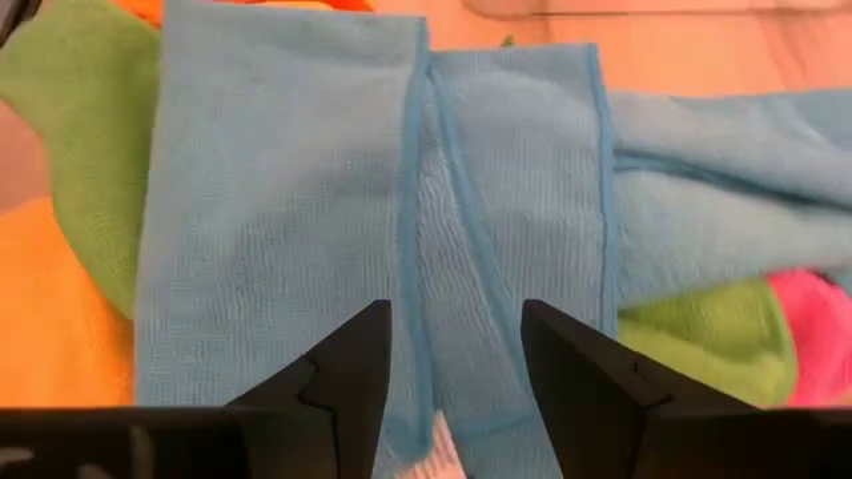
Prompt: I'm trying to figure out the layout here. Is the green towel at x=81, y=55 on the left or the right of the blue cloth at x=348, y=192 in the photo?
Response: left

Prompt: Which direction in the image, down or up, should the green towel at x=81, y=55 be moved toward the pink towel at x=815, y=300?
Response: down

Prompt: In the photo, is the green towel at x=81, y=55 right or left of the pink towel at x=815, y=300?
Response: left

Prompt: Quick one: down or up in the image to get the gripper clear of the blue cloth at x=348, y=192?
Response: down

